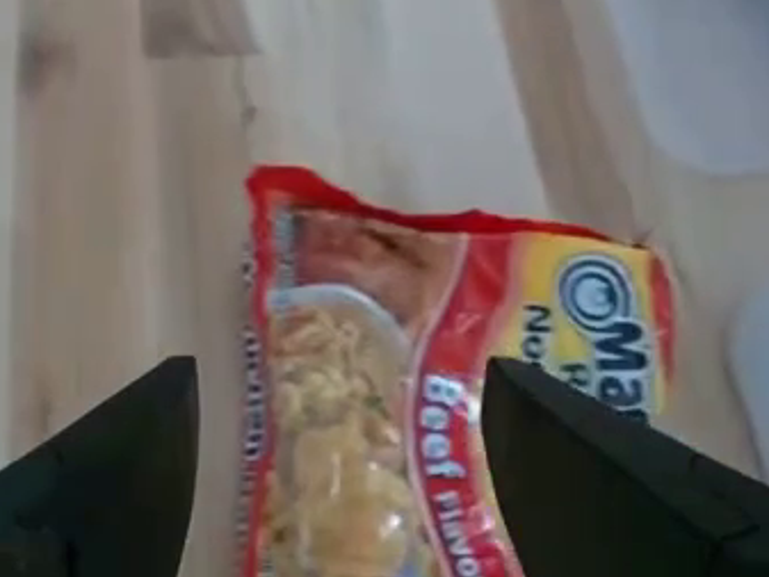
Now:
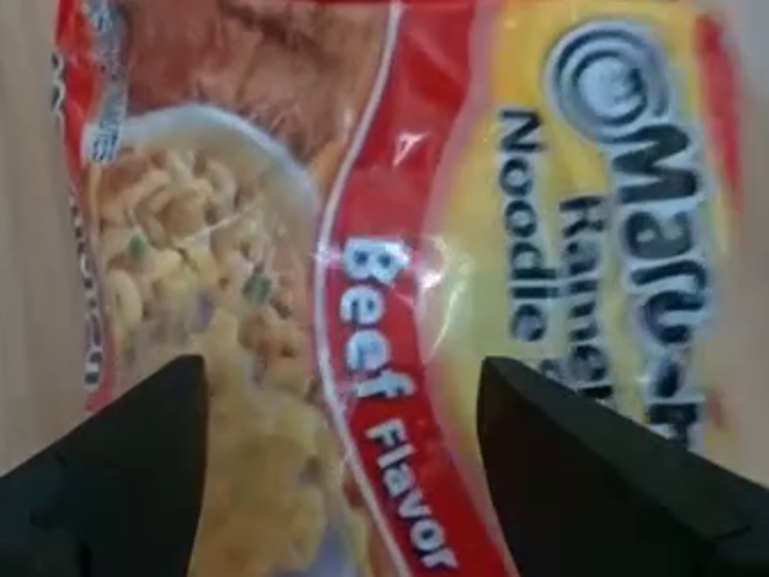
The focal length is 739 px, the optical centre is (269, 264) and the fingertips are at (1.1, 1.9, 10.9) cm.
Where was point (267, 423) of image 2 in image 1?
[374, 486]
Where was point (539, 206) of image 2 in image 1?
[547, 366]
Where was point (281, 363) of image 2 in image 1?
[384, 449]
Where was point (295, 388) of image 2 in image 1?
[391, 465]
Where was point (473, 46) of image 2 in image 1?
[510, 263]
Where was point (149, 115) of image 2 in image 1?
[308, 287]
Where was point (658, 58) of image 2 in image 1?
[625, 280]
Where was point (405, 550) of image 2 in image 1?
[453, 575]
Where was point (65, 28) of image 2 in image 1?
[258, 228]
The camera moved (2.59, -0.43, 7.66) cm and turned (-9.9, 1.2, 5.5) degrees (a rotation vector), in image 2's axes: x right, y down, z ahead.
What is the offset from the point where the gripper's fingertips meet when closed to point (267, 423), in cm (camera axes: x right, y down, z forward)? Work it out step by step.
Same point in image 1: (374, 486)
Lens distortion: small
Without the rotation = (374, 486) rotated by (9.9, -1.2, -5.5) degrees = (369, 342)
Shift in x = 369 - 267 = 102 px
Pixels from centre = 369 - 269 = 100 px
Depth = (focal length × move right - pixels from centre × move ahead) / shift = (739 × 2.59 - 100 × 7.66) / 102 = (1914.01 - 766) / 102 = 1148.01 / 102 = 11.3 cm
Right of the camera = (x - centre x) × depth / focal length = (267 - 269) × 11.3 / 739 = 0.0 cm
Down from the camera = (y - centre y) × depth / focal length = (423 - 264) × 11.3 / 739 = 2.4 cm
Offset = (right, down, depth) - fingertips = (0.0, 2.4, 11.3) - (1.1, 1.9, 10.9) = (-1.1, 0.5, 0.4) cm
Would closing now pinch that exact spot? yes
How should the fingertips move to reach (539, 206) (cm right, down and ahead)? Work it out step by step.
Same point in image 1: (547, 366)
Lens distortion: small
Without the rotation = (547, 366) rotated by (9.9, -1.2, -5.5) degrees = (530, 212)
Shift in x = 530 - 539 = -9 px, too small to triangulate
Depth by eye ≈ 12.1 cm
Right of the camera = (x - centre x) × depth / focal length = (539 - 269) × 12.1 / 739 = 4.4 cm
Down from the camera = (y - centre y) × depth / focal length = (206 - 264) × 12.1 / 739 = -0.9 cm
Offset = (right, down, depth) - fingertips = (4.4, -0.9, 12.1) - (1.1, 1.9, 10.9) = (3.3, -2.8, 1.2) cm
Would closing now pinch that exact spot? no
